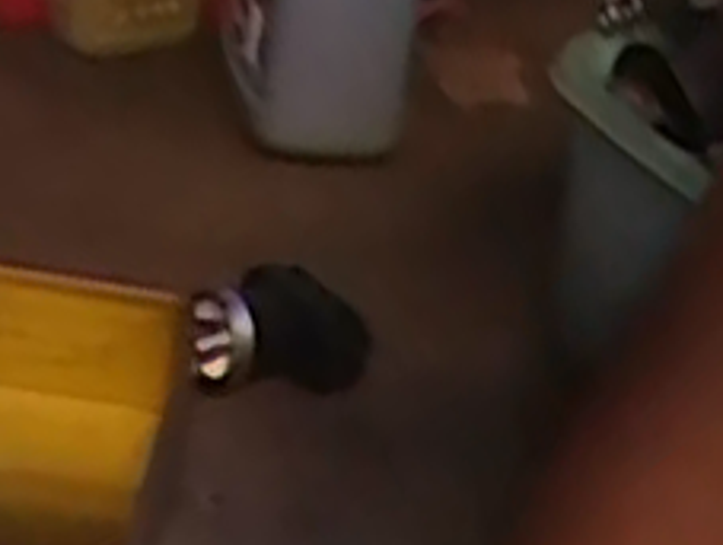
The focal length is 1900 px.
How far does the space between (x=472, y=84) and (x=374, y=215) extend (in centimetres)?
15.0

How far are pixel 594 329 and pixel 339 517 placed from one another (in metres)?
0.183

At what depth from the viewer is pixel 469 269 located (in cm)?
132.4

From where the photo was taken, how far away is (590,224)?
970 mm

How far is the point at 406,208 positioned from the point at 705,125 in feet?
1.442

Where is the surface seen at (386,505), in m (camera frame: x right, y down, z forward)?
(0.012, 0.106, 0.875)

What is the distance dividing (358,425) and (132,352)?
116 millimetres

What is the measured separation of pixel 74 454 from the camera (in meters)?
0.927

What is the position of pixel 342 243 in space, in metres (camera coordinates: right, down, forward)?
(-0.012, -0.019, 1.240)

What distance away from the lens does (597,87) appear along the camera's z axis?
0.909 metres

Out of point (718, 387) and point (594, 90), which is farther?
point (594, 90)

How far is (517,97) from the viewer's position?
138.0cm

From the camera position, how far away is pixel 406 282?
1286 mm

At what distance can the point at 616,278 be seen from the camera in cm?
97.0

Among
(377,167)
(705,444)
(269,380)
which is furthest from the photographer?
(377,167)

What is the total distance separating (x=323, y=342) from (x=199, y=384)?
0.066 meters

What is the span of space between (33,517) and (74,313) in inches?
4.27

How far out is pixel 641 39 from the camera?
3.084 ft

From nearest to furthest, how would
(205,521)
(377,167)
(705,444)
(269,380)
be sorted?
(705,444) → (205,521) → (269,380) → (377,167)

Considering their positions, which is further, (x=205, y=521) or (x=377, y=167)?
(x=377, y=167)

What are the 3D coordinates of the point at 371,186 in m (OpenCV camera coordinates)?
(0.006, -0.057, 1.261)

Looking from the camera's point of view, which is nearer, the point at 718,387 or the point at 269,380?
the point at 718,387

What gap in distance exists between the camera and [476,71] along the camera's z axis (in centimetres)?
136.3
